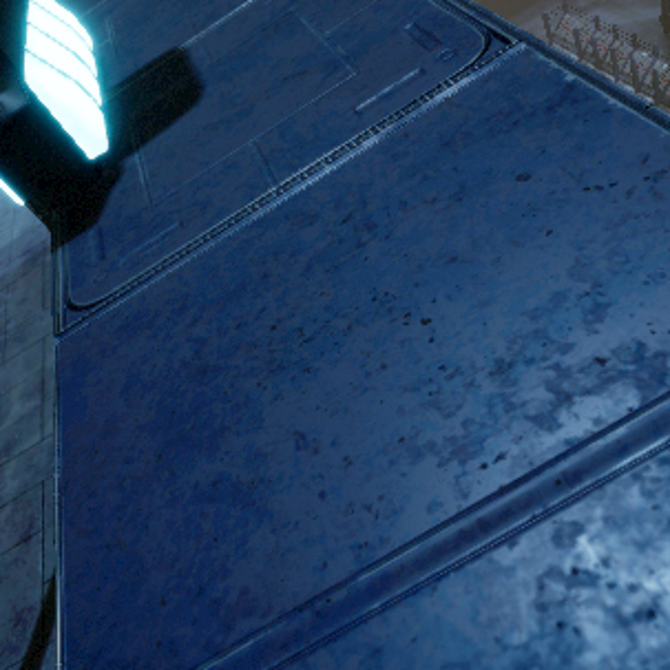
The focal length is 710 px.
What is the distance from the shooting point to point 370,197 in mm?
1401

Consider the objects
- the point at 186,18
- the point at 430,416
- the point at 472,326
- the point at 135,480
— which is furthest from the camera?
the point at 186,18

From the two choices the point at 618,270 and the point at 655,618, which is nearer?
the point at 655,618

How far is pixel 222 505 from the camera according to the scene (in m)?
1.04

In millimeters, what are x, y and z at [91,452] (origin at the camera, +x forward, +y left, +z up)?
(1276, 431, -216)

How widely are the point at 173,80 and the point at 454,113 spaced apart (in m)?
1.20

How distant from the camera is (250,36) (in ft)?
7.48

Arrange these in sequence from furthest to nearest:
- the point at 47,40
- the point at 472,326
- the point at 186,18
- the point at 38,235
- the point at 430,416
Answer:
the point at 38,235 > the point at 186,18 > the point at 47,40 > the point at 472,326 > the point at 430,416

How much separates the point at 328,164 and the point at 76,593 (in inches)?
38.5

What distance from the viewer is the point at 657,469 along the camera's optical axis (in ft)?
2.53

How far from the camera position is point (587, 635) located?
2.26ft

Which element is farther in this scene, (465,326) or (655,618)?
(465,326)

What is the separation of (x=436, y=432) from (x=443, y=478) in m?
0.08

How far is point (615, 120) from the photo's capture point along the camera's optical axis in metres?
1.21

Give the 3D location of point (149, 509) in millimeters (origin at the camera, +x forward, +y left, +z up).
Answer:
(1111, 290, -281)

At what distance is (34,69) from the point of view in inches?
78.7

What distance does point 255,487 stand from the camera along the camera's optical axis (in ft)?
3.40

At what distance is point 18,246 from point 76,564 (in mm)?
7108

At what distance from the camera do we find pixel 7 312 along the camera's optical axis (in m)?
6.64

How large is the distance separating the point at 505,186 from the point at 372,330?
0.35m

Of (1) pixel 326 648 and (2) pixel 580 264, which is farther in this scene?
(2) pixel 580 264

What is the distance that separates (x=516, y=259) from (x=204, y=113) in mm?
1242

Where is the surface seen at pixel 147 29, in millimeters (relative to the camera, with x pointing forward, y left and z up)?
(2833, 694, 1126)
